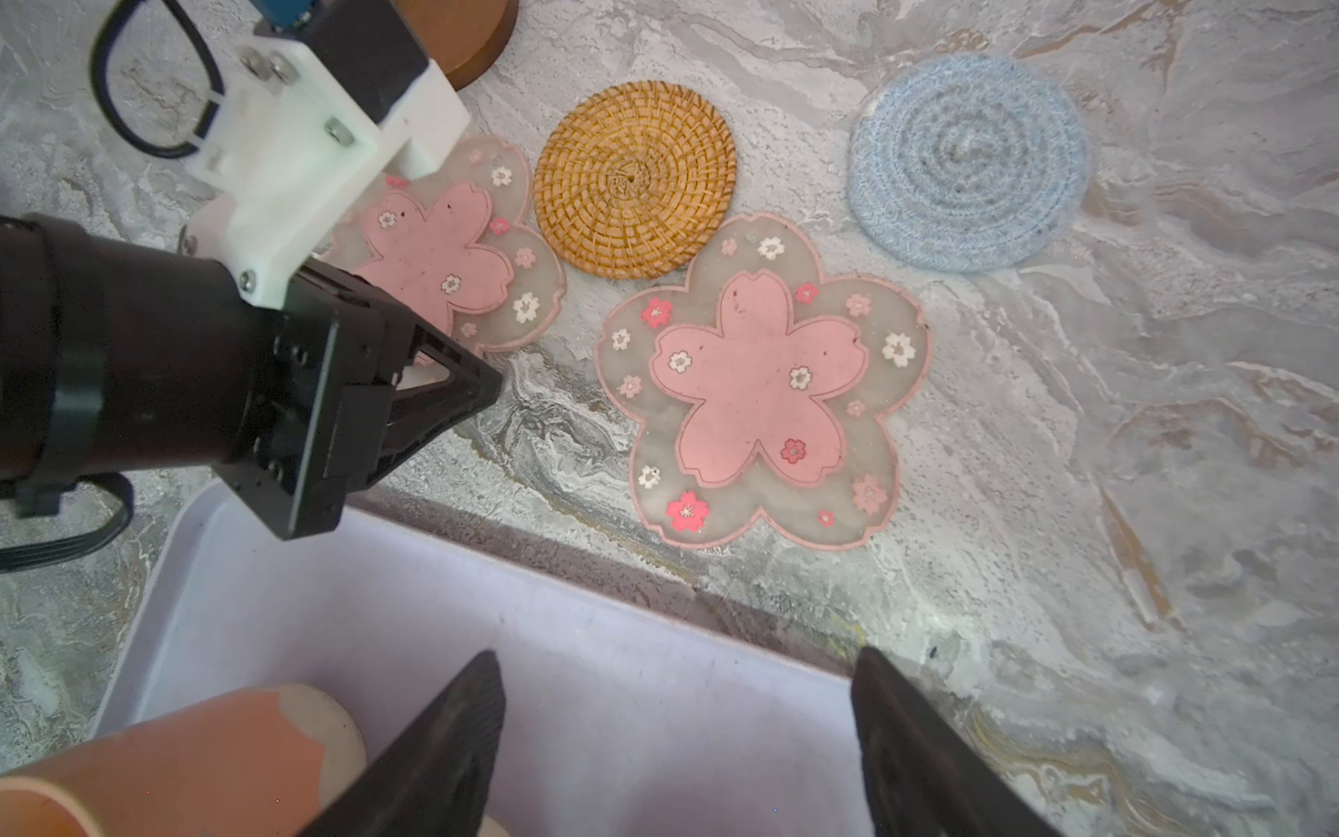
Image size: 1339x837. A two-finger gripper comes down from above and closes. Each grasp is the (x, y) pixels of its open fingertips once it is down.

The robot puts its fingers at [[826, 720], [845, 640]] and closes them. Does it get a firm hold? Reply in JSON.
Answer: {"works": false, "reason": "off_balance"}

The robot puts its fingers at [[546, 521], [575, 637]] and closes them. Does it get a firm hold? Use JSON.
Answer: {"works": true}

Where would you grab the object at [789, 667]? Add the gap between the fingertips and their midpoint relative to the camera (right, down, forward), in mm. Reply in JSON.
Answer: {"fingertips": [[563, 624], [582, 552]], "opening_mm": 30, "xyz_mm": [-44, 74, 211]}

